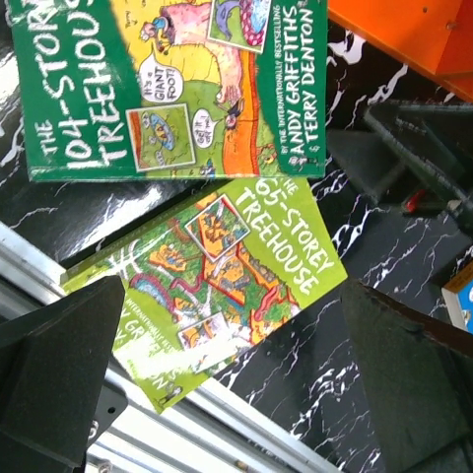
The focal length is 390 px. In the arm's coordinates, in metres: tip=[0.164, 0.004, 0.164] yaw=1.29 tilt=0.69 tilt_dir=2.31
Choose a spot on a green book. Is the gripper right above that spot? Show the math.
Green book: at (223, 268)
Spot straight below the gripper: (151, 208)
Error right in the image ≈ 0.048 m
Error up in the image ≈ -0.047 m
Image right, in the arm's axes = (cos(yaw), sin(yaw)) = (cos(1.29), sin(1.29)) = (0.277, 0.961)
Image up, in the arm's axes = (-sin(yaw), cos(yaw)) = (-0.961, 0.277)
Move = error right × image right + error up × image up = 0.048 × (0.277, 0.961) + (-0.047) × (-0.961, 0.277) = (0.058, 0.033) m
New position = tip + move = (0.164, 0.004) + (0.058, 0.033) = (0.222, 0.037) m
Length of the move = √(0.058² + 0.033²) = 0.067 m
Lined up (within 0.02 m)? 0.067 ≥ 0.02, so no
